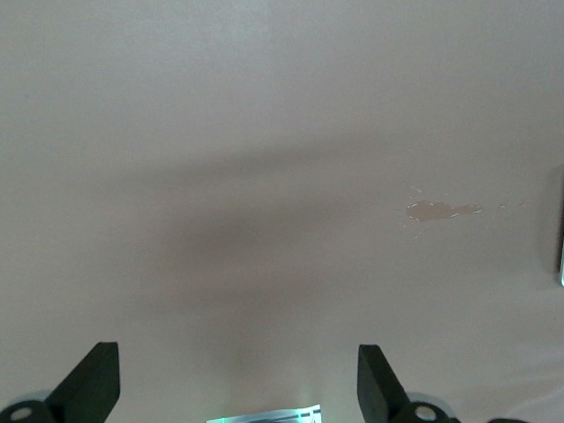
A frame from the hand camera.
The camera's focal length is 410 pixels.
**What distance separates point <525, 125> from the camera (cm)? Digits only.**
56.8

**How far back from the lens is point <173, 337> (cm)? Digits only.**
62.6

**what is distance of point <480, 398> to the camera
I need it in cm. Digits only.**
72.5

